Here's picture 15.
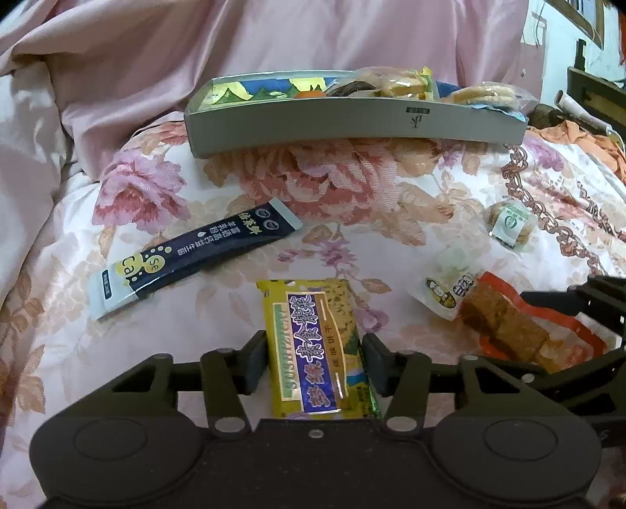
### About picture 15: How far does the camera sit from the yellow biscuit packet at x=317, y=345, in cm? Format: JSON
{"value_cm": 14.0}

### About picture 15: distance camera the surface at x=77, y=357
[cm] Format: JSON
{"value_cm": 14.0}

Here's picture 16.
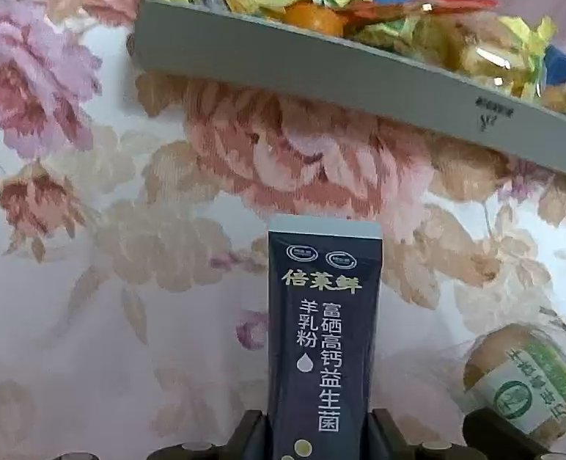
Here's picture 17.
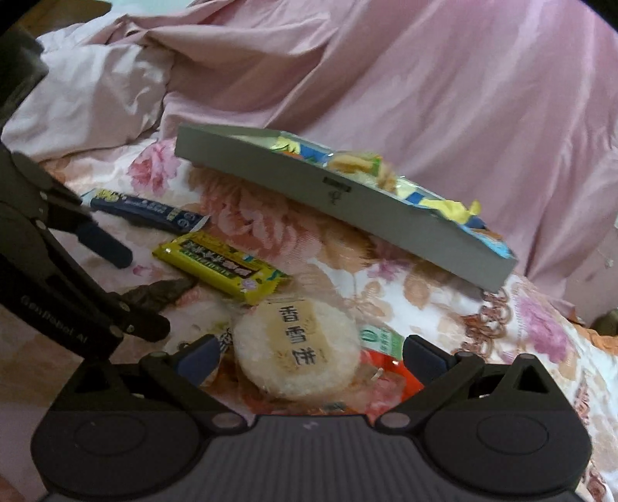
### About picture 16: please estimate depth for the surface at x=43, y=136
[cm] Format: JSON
{"value_cm": 25.8}

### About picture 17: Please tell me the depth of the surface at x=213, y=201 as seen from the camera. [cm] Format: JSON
{"value_cm": 28.6}

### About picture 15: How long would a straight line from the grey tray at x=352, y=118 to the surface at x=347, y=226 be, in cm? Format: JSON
{"value_cm": 8.7}

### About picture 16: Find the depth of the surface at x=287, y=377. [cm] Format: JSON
{"value_cm": 13.3}

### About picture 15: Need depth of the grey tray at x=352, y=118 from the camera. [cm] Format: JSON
{"value_cm": 19.8}

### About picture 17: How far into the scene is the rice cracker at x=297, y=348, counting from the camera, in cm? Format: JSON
{"value_cm": 14.7}

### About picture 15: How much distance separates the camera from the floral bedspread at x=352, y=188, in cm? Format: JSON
{"value_cm": 25.4}

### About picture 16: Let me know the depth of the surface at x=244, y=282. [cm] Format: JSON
{"value_cm": 24.7}

